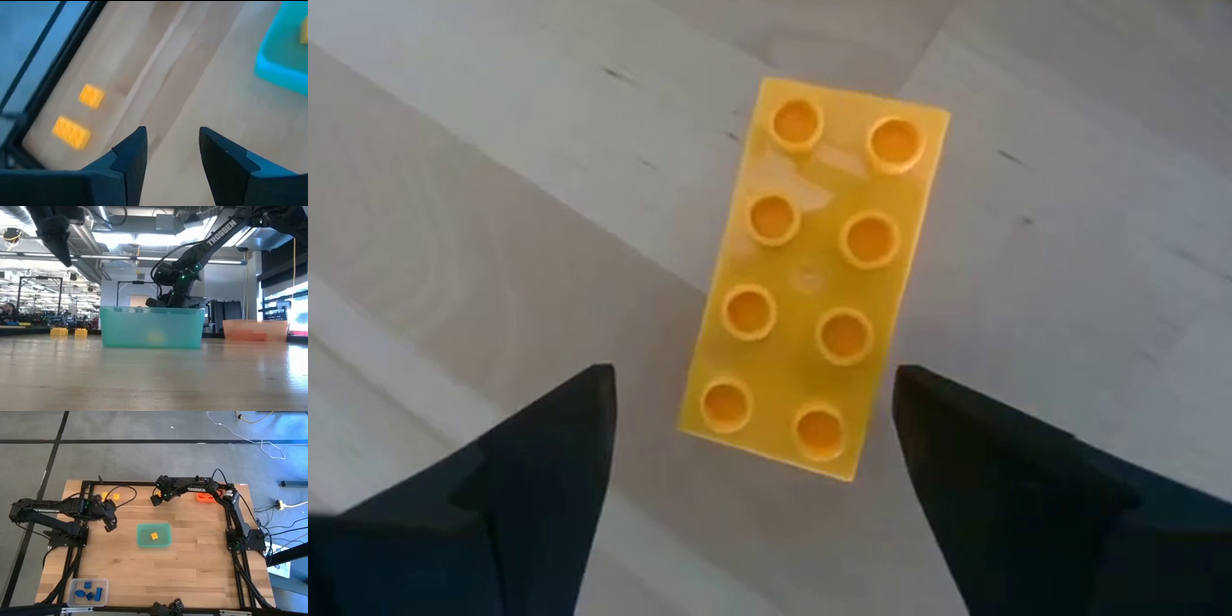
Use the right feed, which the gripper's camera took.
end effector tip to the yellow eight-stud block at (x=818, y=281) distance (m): 0.03
